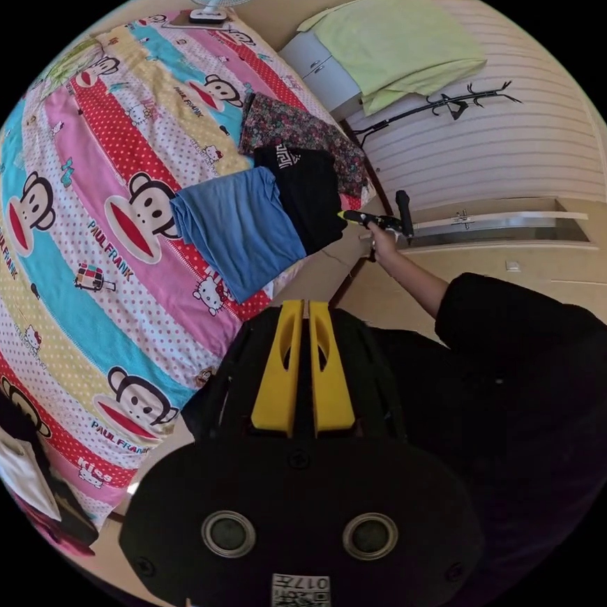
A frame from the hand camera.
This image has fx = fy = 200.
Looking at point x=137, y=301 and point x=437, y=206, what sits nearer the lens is point x=137, y=301.
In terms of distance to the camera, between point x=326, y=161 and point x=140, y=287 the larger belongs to point x=326, y=161.
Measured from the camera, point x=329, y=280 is 136 centimeters away.
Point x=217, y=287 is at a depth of 38 centimeters.
